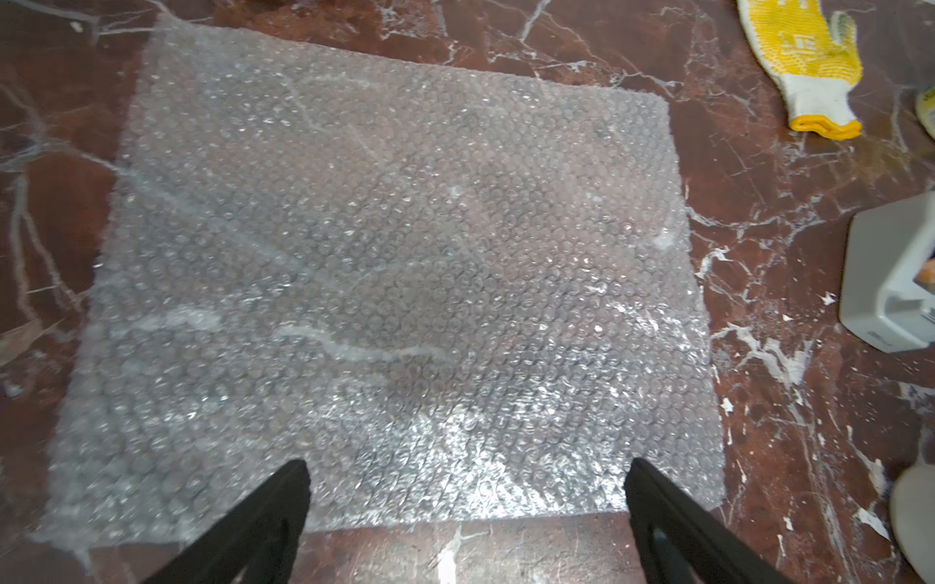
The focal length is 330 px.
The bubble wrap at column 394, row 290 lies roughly 14.3 cm from the fingertips.
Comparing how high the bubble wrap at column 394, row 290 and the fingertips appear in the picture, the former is higher.
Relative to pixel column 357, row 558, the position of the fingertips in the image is higher.
